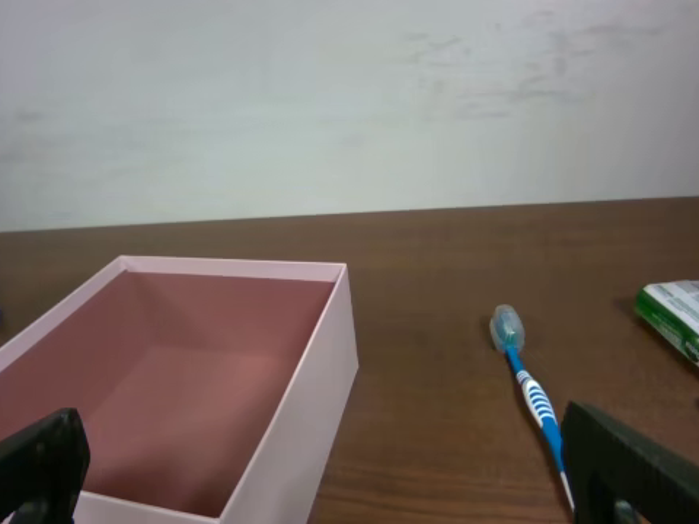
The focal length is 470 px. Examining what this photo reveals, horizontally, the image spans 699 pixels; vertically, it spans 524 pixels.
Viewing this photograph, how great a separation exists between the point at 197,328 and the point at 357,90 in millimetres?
339

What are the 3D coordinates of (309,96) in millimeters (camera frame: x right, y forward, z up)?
(-50, 571, 201)

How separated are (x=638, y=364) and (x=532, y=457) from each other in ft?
0.396

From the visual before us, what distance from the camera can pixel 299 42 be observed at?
54.0cm

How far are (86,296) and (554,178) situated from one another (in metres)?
0.524

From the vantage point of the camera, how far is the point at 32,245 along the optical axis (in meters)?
0.660

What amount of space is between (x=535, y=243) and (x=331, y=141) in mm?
268

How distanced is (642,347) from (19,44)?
75.9 cm

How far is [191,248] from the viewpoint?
0.598m

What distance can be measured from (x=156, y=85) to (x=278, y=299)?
0.394 meters

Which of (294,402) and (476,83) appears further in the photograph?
(476,83)

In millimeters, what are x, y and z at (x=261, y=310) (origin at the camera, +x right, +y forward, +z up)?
(-69, 361, -38)

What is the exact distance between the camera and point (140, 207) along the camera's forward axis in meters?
0.675

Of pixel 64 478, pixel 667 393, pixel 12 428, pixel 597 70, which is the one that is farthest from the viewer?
pixel 597 70

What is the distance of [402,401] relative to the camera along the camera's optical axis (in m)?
0.337

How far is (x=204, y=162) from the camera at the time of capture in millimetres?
628

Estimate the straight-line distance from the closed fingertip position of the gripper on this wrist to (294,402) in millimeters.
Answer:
146

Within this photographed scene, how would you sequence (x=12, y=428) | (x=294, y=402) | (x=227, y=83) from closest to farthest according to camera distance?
1. (x=294, y=402)
2. (x=12, y=428)
3. (x=227, y=83)

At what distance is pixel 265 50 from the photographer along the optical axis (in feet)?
1.800

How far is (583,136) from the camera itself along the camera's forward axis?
0.560 metres

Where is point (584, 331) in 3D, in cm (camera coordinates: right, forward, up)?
(18.3, 38.5, -5.4)

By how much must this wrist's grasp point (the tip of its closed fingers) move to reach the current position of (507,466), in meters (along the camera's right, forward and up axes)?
(0.100, 0.190, -0.086)

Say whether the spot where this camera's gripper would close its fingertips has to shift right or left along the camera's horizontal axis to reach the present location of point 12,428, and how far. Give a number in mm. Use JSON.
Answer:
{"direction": "left", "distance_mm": 204}

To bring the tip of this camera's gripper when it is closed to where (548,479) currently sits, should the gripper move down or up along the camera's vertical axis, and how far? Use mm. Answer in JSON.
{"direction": "down", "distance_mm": 89}

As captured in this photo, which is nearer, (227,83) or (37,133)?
(227,83)

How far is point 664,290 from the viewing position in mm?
376

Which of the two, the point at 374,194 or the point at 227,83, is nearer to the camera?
the point at 227,83
